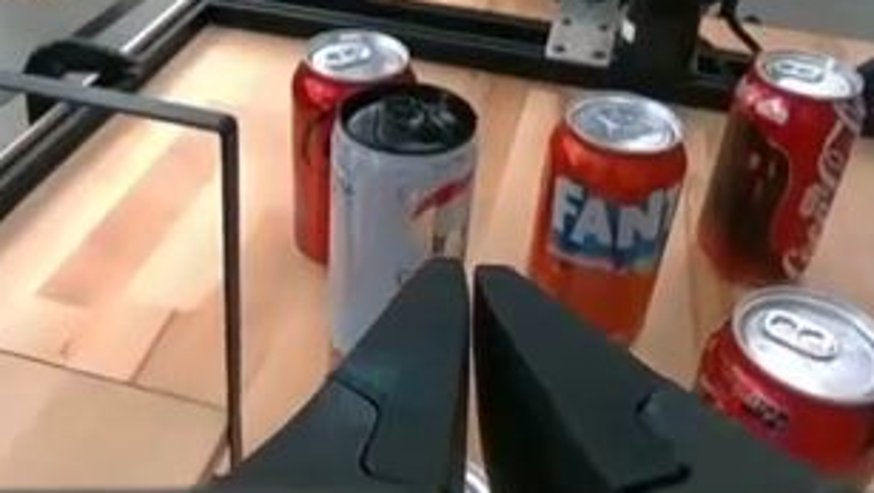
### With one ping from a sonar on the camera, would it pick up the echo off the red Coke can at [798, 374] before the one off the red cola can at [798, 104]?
yes

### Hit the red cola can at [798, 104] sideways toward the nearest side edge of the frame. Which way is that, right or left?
right

